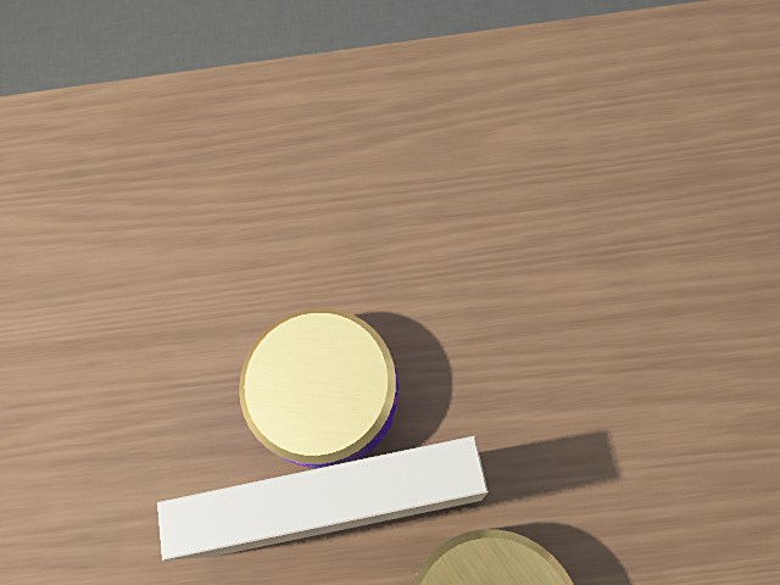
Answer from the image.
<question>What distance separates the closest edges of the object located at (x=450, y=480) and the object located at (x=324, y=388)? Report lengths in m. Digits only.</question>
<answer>0.007</answer>
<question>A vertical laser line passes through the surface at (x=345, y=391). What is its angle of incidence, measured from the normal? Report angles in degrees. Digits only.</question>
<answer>0</answer>
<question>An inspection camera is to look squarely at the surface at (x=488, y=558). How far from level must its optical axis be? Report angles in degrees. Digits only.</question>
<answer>90</answer>
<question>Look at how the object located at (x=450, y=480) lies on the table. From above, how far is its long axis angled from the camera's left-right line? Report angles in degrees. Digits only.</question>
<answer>11</answer>
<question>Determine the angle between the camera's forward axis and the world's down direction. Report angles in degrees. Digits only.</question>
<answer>20</answer>
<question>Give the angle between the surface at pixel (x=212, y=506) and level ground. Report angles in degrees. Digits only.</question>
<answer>0</answer>
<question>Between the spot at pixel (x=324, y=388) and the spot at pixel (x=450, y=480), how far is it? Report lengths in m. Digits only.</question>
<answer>0.090</answer>
